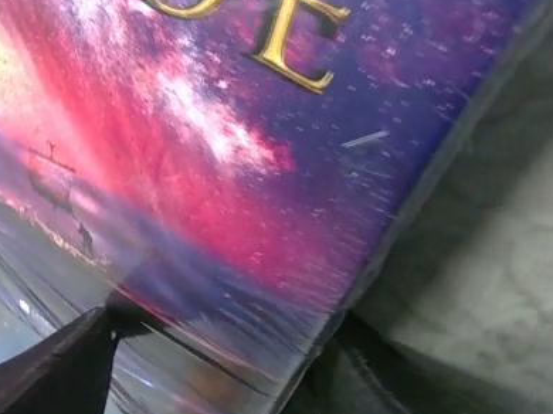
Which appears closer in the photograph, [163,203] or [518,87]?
[518,87]

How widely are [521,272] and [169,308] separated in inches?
2.88

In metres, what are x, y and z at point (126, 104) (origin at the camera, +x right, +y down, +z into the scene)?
(-0.027, -0.018, 0.100)

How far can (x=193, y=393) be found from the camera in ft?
0.46

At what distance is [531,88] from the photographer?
0.09 m

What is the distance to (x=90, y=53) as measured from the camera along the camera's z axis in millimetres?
99

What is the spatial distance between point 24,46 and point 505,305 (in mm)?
101

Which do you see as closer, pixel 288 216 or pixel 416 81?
pixel 416 81

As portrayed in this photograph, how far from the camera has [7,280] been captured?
17.2 centimetres

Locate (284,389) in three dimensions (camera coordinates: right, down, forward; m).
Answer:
(0.002, 0.039, 0.118)

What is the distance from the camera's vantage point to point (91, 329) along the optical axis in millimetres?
120

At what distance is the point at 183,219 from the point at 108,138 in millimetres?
21

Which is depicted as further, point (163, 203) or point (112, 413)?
point (112, 413)

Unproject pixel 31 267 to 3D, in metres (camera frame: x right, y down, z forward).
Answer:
(-0.071, 0.017, 0.155)

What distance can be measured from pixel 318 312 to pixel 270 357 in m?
0.02

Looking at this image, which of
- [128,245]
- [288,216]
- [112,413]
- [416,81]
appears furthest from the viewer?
[112,413]

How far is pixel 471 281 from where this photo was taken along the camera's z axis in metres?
0.10

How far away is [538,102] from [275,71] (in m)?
0.04

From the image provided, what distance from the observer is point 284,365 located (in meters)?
0.11

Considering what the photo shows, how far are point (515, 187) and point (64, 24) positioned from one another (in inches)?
3.18

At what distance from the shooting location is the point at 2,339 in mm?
421

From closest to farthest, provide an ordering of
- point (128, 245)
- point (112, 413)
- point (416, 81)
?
point (416, 81)
point (128, 245)
point (112, 413)

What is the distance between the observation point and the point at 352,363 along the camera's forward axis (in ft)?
0.33
